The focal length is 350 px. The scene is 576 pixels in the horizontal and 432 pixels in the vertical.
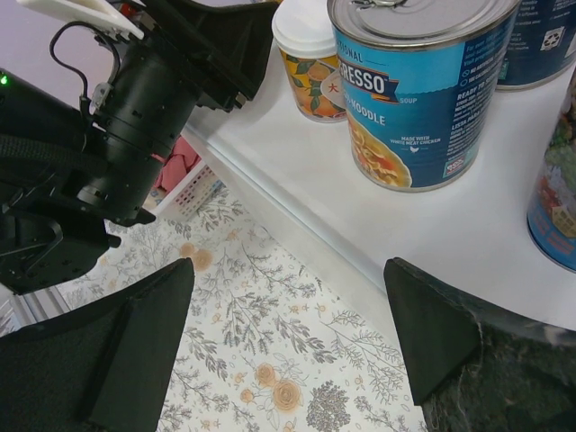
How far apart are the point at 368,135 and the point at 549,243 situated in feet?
0.358

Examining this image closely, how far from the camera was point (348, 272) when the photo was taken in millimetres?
220

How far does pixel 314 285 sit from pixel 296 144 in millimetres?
308

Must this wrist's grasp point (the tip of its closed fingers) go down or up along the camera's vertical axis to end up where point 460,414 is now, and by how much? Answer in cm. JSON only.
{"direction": "down", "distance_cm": 2.9}

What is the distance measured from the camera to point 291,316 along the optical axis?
20.68 inches

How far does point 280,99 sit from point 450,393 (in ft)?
0.848

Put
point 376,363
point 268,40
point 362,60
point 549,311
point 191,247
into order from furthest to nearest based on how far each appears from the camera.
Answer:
point 191,247, point 376,363, point 268,40, point 549,311, point 362,60

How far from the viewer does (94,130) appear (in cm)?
23.8

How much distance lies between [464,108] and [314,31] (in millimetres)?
106

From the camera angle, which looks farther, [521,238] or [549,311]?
[521,238]

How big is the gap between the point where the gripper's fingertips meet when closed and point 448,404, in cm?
7.8

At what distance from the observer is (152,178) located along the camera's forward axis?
10.30 inches

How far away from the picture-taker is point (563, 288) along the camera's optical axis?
0.590ft

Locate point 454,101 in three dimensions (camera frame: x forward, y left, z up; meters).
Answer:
(0.163, -0.076, 0.055)

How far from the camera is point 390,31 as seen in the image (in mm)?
148

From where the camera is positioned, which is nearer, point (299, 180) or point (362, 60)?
point (362, 60)

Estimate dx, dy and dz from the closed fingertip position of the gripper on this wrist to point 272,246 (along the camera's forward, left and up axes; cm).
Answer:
(43.6, 3.1, -2.5)

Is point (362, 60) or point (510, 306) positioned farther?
point (510, 306)

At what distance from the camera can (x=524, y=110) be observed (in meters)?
0.230

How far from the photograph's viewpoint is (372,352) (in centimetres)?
47.1

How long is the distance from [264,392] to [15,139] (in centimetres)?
42.6

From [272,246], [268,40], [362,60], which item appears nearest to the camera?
[362,60]

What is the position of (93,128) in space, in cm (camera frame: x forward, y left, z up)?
(23.8, 13.5, 6.3)

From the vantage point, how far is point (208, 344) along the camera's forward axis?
54.4cm

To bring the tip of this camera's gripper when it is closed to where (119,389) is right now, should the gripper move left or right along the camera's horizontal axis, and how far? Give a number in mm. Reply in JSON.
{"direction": "left", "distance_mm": 42}

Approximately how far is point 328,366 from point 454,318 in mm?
429

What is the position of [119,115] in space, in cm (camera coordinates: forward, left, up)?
(23.4, 11.5, 7.0)
